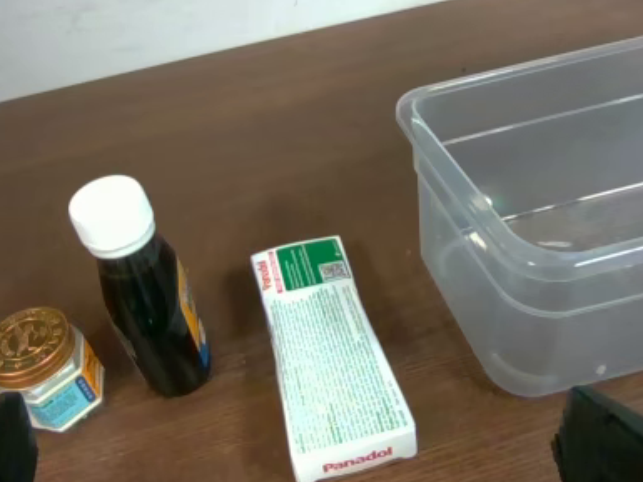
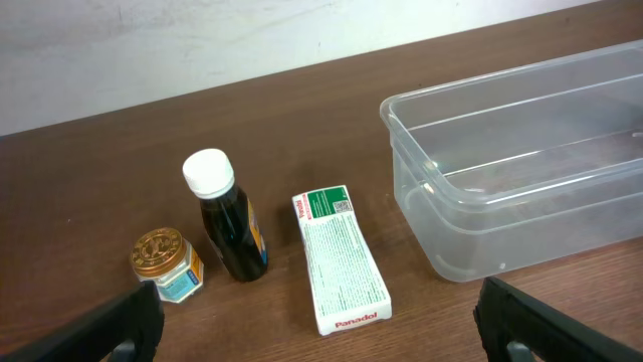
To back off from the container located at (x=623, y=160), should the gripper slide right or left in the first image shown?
left
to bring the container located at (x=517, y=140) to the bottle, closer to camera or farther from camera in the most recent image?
closer
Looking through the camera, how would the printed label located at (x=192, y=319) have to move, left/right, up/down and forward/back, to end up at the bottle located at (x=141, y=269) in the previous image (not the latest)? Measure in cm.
left by 1.4 centimeters, then up by 2.6 centimeters, then back by 3.6 centimeters
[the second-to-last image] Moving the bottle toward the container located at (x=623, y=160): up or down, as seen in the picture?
up
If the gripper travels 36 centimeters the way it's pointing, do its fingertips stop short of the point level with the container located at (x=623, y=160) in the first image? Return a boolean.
false
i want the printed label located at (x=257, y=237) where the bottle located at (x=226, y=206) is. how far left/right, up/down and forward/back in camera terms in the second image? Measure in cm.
left by 1.4 centimeters, then up by 2.6 centimeters, then back by 3.6 centimeters
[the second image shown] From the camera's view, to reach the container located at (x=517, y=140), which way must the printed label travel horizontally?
right
